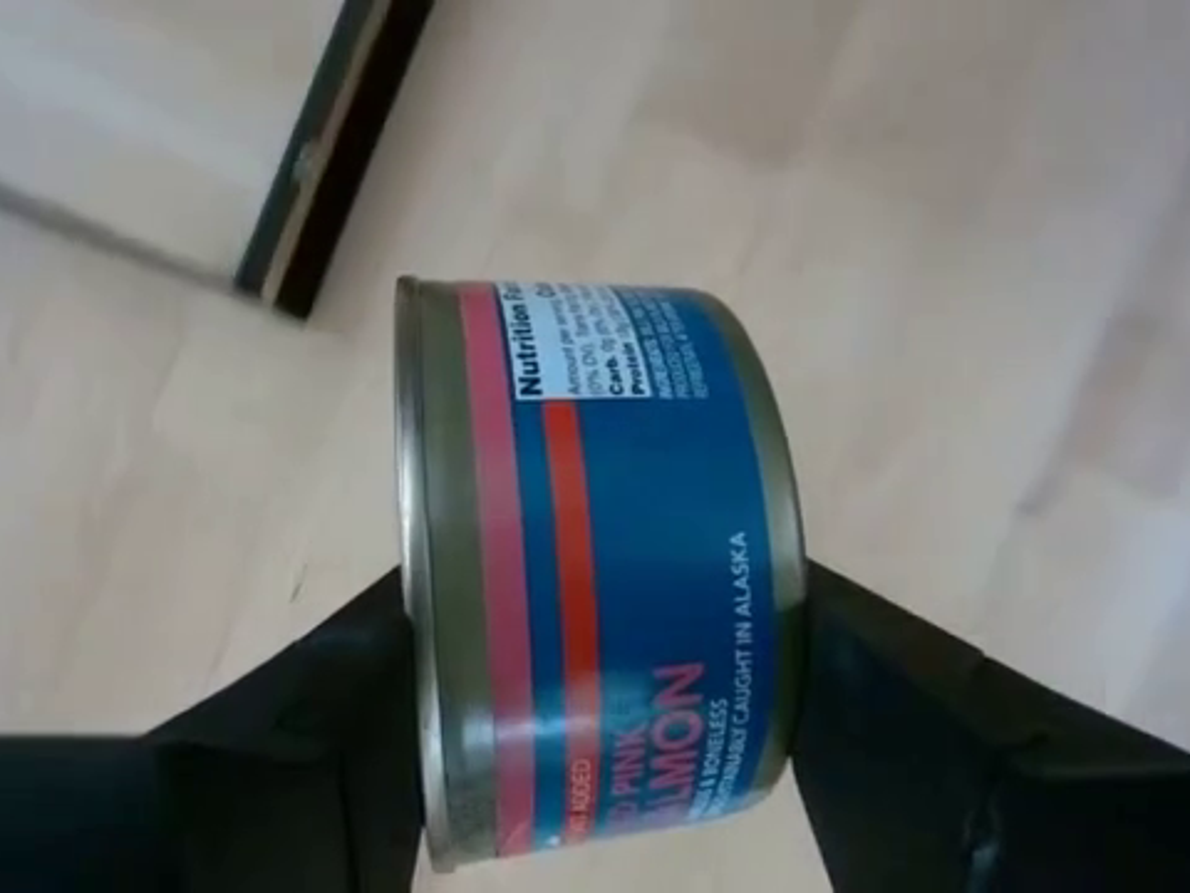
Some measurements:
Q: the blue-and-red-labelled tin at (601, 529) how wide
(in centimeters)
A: Approximately 4.3 centimeters
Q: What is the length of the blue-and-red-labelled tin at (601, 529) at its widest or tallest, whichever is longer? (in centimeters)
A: Approximately 6.6 centimeters
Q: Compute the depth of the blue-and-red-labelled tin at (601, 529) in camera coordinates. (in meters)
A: Approximately 0.085 meters
